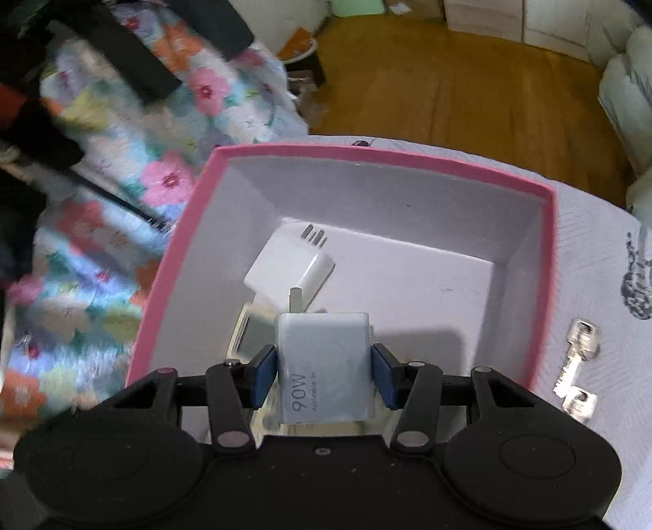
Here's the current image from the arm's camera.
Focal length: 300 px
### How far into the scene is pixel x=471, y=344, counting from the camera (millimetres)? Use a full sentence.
The estimated depth of pixel x=471, y=344 from the camera is 196 millimetres.

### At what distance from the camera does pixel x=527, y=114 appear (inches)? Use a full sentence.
From the lens, pixel x=527, y=114 is about 36.9 inches away.

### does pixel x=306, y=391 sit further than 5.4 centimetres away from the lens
yes

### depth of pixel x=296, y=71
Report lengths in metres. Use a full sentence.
The range from the camera to pixel x=296, y=71 is 1.184 metres.

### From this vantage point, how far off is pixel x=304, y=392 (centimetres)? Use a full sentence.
The estimated depth of pixel x=304, y=392 from the camera is 12.5 centimetres.

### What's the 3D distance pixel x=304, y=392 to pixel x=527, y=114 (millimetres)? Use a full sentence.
Pixel x=527, y=114 lies at a distance from pixel x=304, y=392 of about 1423 millimetres.

